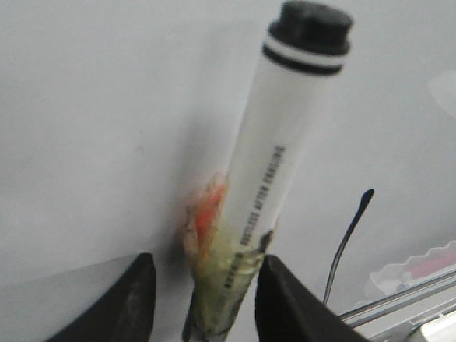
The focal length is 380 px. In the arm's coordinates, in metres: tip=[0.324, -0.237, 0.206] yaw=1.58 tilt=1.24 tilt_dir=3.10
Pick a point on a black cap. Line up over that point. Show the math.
Black cap: pixel (308, 26)
Where the gripper would land: (206, 280)
Gap right in the image ≈ 0.003 m
Gap up in the image ≈ -0.004 m
Image right, in the arm's axes = (cos(yaw), sin(yaw)) = (cos(1.58), sin(1.58)) = (-0.009, 1.000)
Image up, in the arm's axes = (-sin(yaw), cos(yaw)) = (-1.000, -0.009)
Move = gap right · image right + gap up · image up = 0.003 · (-0.009, 1.000) + (-0.004) · (-1.000, -0.009) = (0.004, 0.003) m
Target = tip + move = (0.324, -0.237) + (0.004, 0.003) = (0.328, -0.234) m
Distance to move = √(0.004² + 0.003²) = 0.005 m
Already lined up (within 0.02 m)? 0.005 < 0.02, so yes
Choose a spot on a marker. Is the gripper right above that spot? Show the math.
Marker: pixel (232, 223)
Where the gripper would land: (206, 280)
Gap right in the image ≈ 0.001 m
Gap up in the image ≈ -0.006 m, after correcting for the viewing angle (in raw pixels, the point is above the landing spot)
Image right, in the arm's axes = (cos(yaw), sin(yaw)) = (cos(1.58), sin(1.58)) = (-0.009, 1.000)
Image up, in the arm's axes = (-sin(yaw), cos(yaw)) = (-1.000, -0.009)
Move = gap right · image right + gap up · image up = 0.001 · (-0.009, 1.000) + (-0.006) · (-1.000, -0.009) = (0.006, 0.001) m
Target = tip + move = (0.324, -0.237) + (0.006, 0.001) = (0.330, -0.236) m
Distance to move = √(0.006² + 0.001²) = 0.006 m
Lined up (within 0.02 m)? 0.006 < 0.02, so yes
